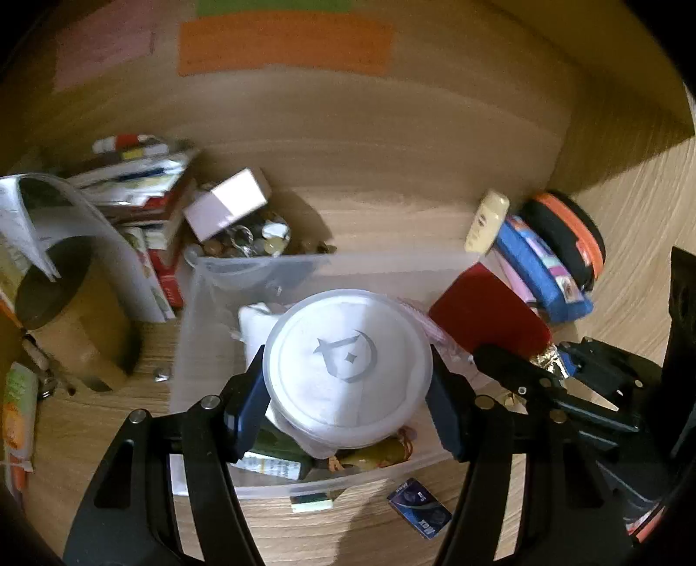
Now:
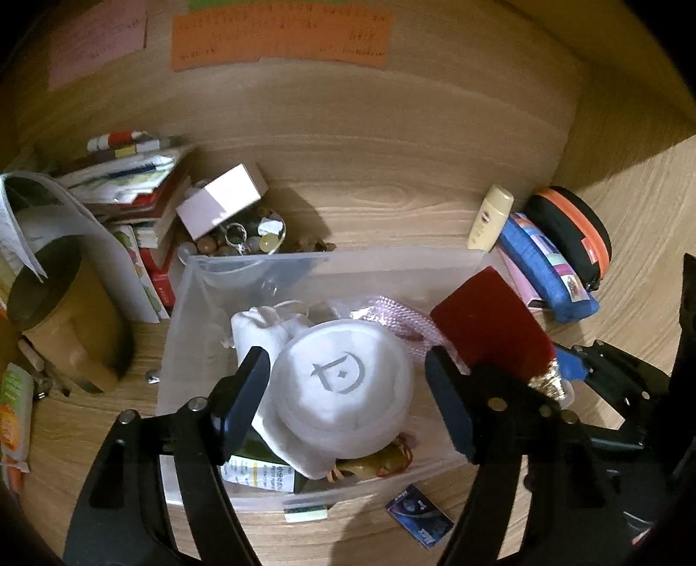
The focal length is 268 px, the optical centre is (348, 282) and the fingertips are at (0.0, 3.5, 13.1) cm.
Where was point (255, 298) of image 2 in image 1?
[260, 298]
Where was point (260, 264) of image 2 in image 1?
[265, 265]
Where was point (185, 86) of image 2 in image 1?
[191, 91]
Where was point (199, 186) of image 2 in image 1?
[205, 189]
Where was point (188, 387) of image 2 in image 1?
[196, 386]
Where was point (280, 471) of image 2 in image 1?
[286, 464]
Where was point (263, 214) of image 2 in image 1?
[267, 217]
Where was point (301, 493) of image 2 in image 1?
[306, 480]
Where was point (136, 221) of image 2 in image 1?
[145, 223]
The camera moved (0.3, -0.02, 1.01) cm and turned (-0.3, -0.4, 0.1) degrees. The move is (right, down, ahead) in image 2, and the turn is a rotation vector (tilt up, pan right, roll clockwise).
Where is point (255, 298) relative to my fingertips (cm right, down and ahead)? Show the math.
Match in image 1: (260, 298)
Lens distortion: small
Without the rotation = (260, 298) rotated by (0.3, 0.4, -0.1) degrees = (262, 297)
Disparity in x = 262 - 255 = 7 px, too small to triangulate
Estimated depth: about 21.2 cm
Right of the camera: about -7.7 cm
Down from the camera: about 1.3 cm
From the fingertips = (right, down, depth) - fingertips = (-7.7, 1.3, 21.2) - (0.0, 3.5, 13.1) = (-7.7, -2.2, 8.1) cm
Between the fingers? no
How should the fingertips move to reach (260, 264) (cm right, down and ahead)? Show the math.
Match in image 1: (265, 265)
Lens distortion: small
Without the rotation = (265, 265) rotated by (0.3, 0.4, -0.1) degrees = (267, 264)
Disparity in x = 267 - 260 = 7 px, too small to triangulate
Estimated depth: about 18.8 cm
Right of the camera: about -6.4 cm
Down from the camera: about -1.3 cm
From the fingertips = (right, down, depth) - fingertips = (-6.4, -1.3, 18.8) - (0.0, 3.5, 13.1) = (-6.4, -4.8, 5.7) cm
Between the fingers? no
